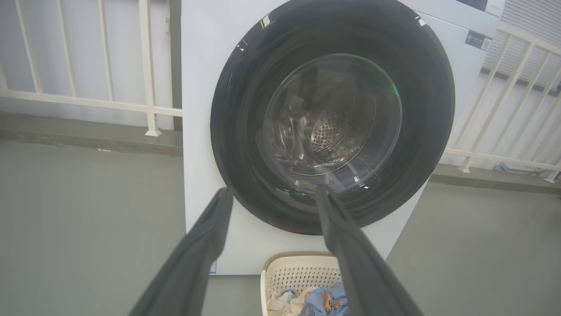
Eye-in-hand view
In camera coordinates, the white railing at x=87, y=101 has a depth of 1170 millimeters.
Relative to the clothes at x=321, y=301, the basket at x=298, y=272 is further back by 134 millimeters.
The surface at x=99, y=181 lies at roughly 950 millimeters from the camera.
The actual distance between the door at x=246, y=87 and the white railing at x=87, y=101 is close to 1317 millimeters.
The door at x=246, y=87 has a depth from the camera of 379 millimeters.
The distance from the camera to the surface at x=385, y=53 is 381 millimeters.
